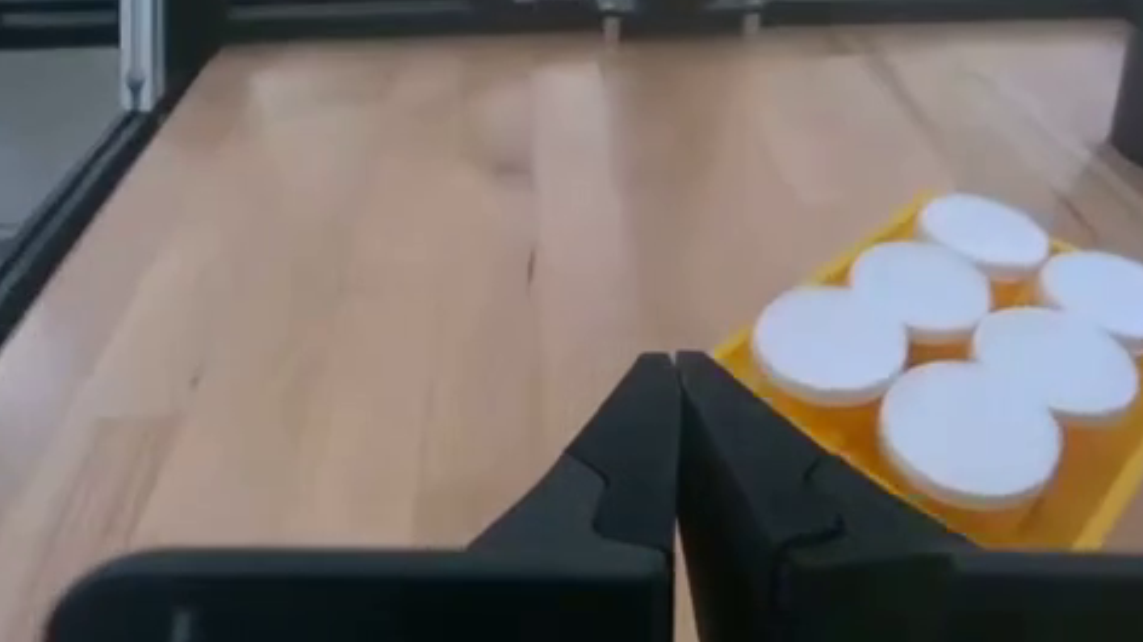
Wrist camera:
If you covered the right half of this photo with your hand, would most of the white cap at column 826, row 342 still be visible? no
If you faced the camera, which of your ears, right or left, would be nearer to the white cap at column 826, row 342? left
